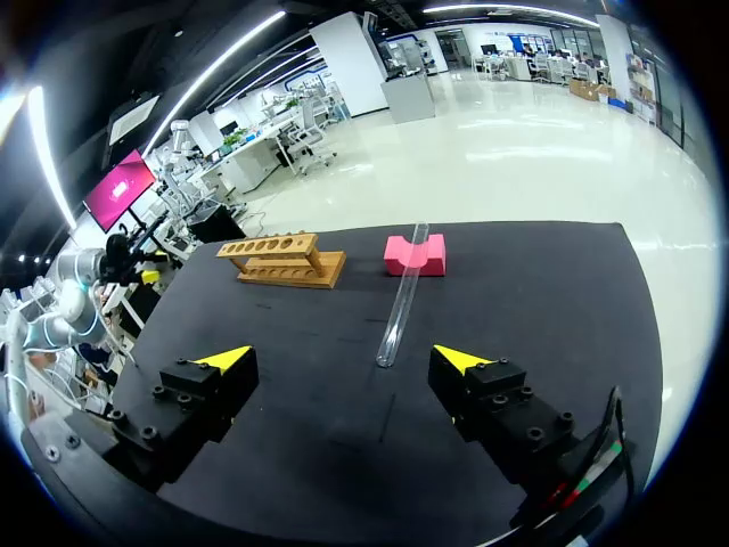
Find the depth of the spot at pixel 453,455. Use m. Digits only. 0.16
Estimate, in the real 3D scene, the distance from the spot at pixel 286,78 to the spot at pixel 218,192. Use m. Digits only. 4.03
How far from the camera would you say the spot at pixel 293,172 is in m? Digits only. 3.40
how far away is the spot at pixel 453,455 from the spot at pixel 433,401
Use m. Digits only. 0.07
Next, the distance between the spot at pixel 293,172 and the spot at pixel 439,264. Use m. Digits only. 3.54
